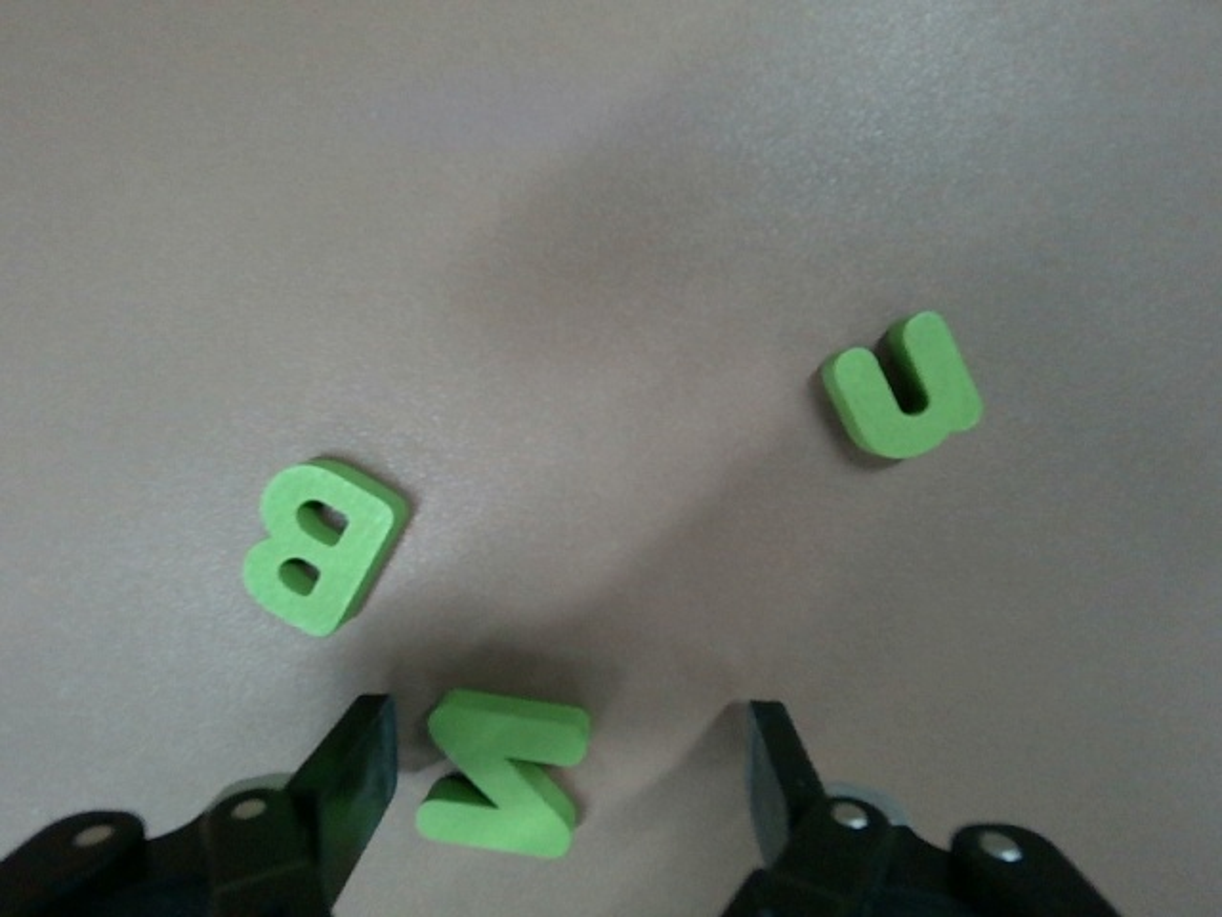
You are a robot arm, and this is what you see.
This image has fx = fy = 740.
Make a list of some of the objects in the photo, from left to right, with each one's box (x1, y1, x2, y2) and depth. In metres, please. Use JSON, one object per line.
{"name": "green foam letter", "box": [244, 458, 411, 636], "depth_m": 0.148}
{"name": "green foam letter", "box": [416, 690, 590, 858], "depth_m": 0.148}
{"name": "green foam letter", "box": [821, 311, 983, 458], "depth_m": 0.137}

